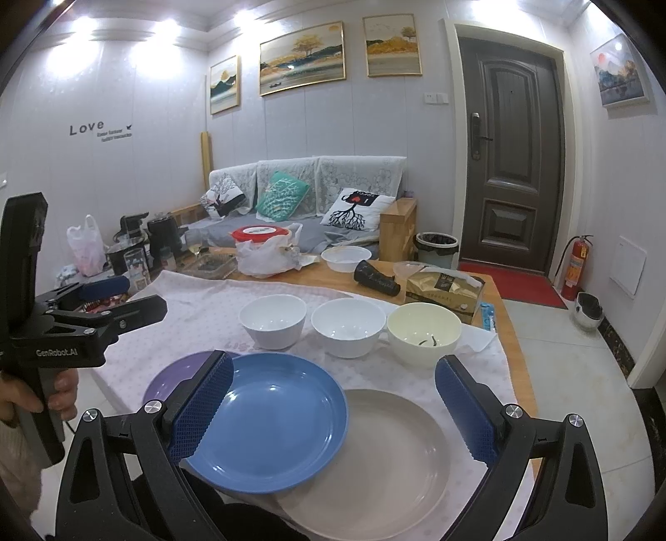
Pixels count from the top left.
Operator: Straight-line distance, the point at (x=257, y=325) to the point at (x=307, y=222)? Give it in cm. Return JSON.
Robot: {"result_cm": 137.1}
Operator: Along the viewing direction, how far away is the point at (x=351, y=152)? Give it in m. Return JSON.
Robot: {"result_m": 1.739}
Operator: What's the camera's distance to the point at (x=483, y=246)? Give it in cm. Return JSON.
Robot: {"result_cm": 184.8}
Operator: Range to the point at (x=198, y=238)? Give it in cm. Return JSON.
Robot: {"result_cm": 74.3}
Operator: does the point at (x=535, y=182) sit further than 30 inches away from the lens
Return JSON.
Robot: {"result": true}
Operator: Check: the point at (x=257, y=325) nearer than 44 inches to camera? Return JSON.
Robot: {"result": true}
